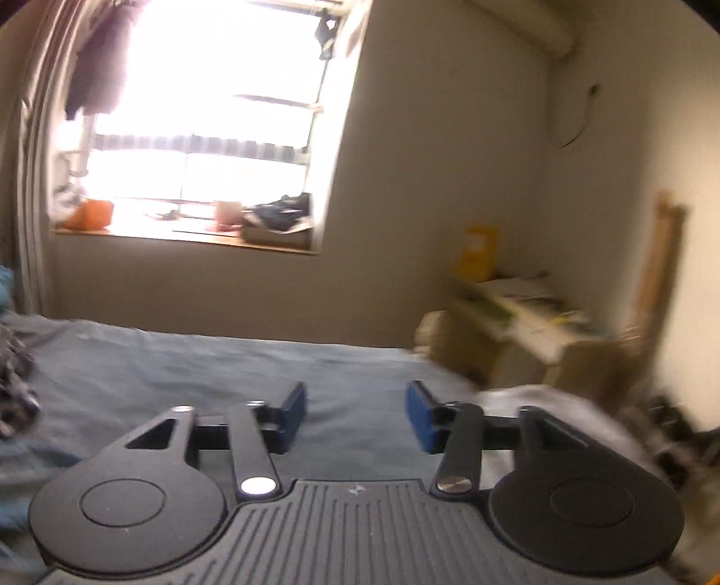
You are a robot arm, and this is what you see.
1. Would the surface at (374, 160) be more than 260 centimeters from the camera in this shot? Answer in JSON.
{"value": false}
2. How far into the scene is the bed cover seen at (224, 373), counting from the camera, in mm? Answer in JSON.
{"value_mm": 749}
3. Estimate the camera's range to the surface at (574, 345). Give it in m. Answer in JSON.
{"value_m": 0.983}
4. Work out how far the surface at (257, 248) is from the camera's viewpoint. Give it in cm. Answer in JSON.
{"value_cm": 149.3}
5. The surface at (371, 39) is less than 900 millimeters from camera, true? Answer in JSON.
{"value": false}
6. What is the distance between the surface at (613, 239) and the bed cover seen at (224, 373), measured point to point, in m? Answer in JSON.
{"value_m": 1.632}
